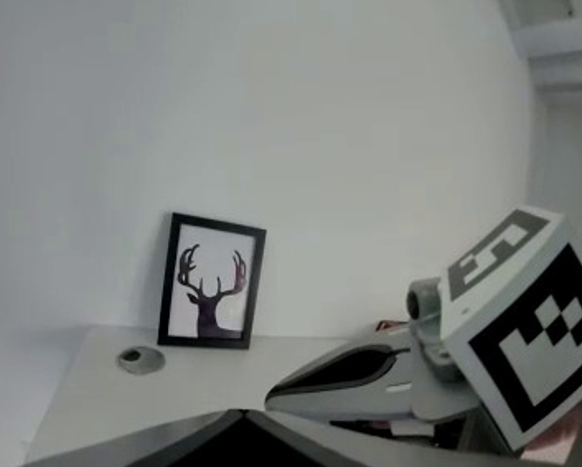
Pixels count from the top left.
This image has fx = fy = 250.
[INFO] distance from camera to point <91, 98>: 29.0 centimetres
[INFO] point <43, 390> z-depth: 26.0 centimetres
[INFO] point <99, 357> depth (from camera): 24.6 centimetres
